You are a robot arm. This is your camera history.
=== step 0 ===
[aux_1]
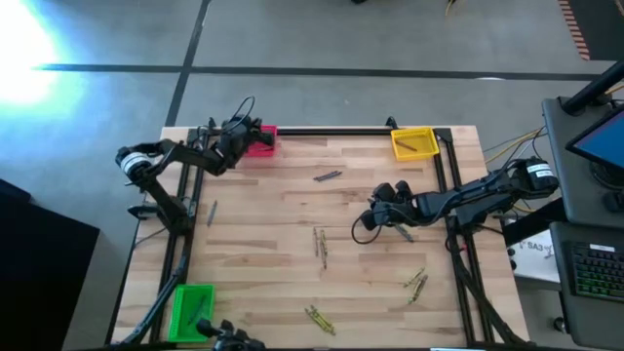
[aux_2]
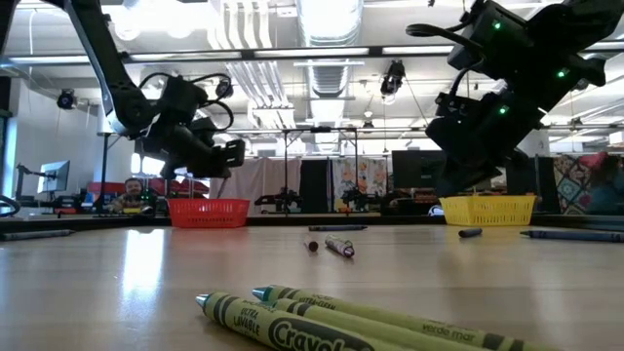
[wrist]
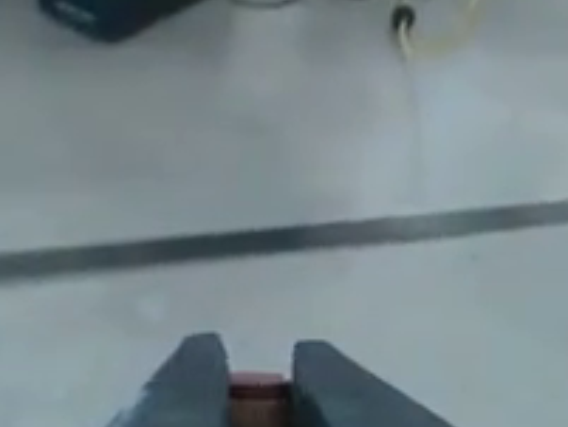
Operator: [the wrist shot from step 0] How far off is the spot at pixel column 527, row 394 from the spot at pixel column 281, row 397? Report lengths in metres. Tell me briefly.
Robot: Looks like 1.47 metres.
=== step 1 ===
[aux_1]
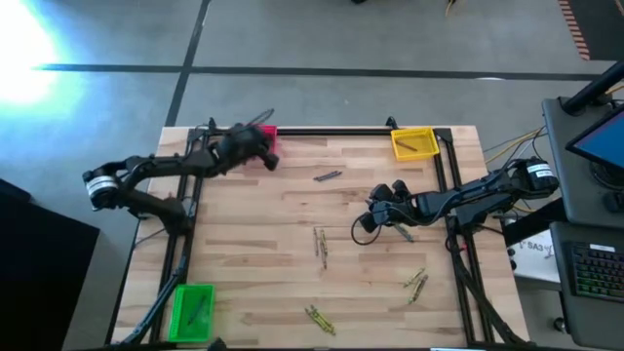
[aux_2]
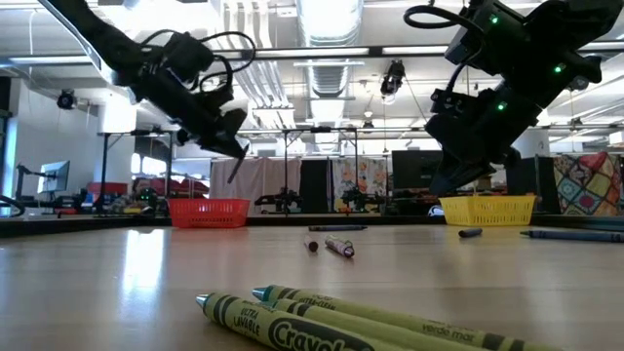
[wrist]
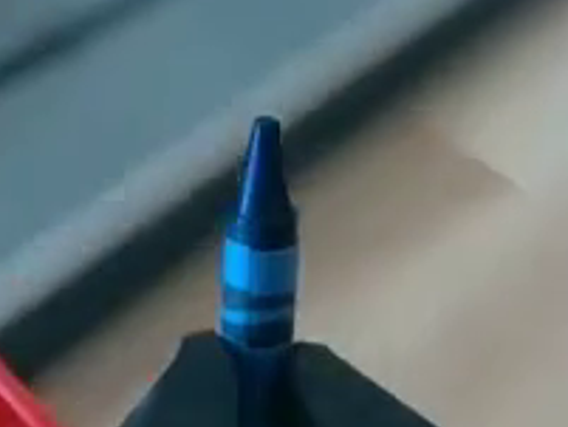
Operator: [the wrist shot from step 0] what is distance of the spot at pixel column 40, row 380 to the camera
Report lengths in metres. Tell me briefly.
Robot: 1.32 metres from the camera.
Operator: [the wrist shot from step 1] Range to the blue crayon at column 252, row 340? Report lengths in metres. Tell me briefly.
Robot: Close to 0.10 metres.
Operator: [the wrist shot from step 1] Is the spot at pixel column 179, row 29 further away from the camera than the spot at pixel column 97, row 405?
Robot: yep
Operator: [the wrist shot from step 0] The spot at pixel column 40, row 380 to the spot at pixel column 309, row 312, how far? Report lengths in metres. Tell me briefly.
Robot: Roughly 0.47 metres in a straight line.
